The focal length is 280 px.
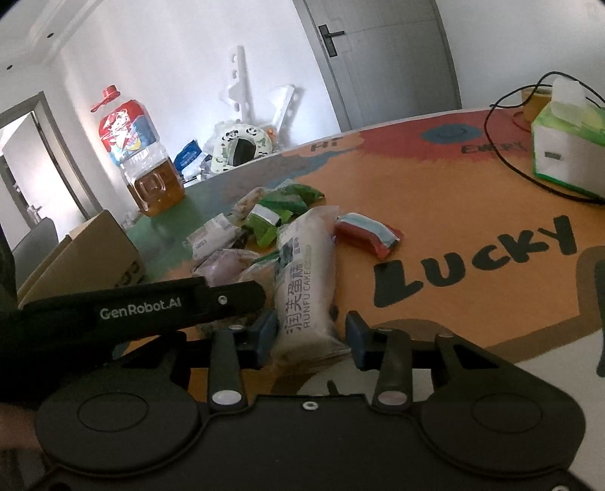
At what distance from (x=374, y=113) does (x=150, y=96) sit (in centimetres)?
167.8

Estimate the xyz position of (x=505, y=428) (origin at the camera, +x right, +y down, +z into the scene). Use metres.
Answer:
(0.040, 0.037, 0.039)

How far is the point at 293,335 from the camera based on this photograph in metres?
0.126

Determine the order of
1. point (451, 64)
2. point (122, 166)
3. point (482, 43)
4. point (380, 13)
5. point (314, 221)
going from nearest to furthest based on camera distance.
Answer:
point (314, 221) < point (122, 166) < point (482, 43) < point (380, 13) < point (451, 64)

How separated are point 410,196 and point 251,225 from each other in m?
0.157

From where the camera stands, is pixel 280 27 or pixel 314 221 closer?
pixel 314 221

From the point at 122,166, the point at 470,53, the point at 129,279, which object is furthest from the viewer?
the point at 470,53

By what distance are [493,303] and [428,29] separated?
73.94 inches

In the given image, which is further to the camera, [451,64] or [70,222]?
[70,222]

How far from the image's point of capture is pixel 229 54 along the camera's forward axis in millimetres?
1489

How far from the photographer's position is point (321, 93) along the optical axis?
1625mm

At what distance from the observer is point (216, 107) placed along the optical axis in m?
1.739

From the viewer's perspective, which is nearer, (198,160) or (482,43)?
(482,43)

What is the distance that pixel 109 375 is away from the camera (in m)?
0.054

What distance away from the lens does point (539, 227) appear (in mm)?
165

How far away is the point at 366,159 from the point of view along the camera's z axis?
14.15 inches

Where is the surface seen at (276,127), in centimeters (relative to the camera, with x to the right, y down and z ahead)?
(-22.1, -78.4, 167.8)

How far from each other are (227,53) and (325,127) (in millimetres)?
862

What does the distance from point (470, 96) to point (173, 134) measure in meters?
2.104

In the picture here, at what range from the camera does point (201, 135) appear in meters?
1.884

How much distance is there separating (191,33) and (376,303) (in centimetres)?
211.8

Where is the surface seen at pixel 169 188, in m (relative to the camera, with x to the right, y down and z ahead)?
(-0.279, -0.121, 0.501)

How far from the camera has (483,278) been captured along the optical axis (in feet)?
0.513
